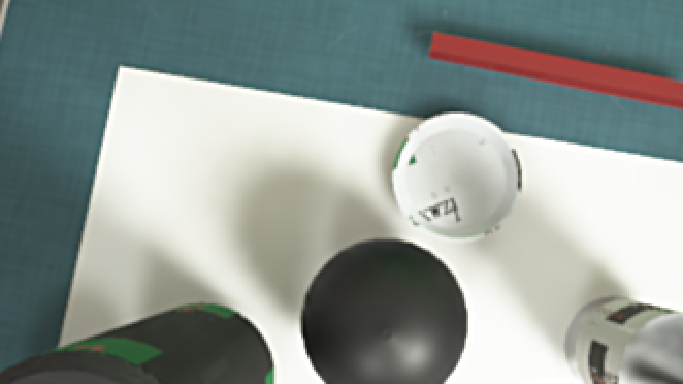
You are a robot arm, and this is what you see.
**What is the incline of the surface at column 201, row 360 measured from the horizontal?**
90°

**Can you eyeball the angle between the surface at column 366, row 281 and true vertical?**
54°

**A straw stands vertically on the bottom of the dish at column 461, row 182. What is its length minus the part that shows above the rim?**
0.3 in

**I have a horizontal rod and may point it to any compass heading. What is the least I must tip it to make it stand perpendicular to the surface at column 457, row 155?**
90°

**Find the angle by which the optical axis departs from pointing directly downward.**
6°

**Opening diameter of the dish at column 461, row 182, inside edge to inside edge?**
2.2 in

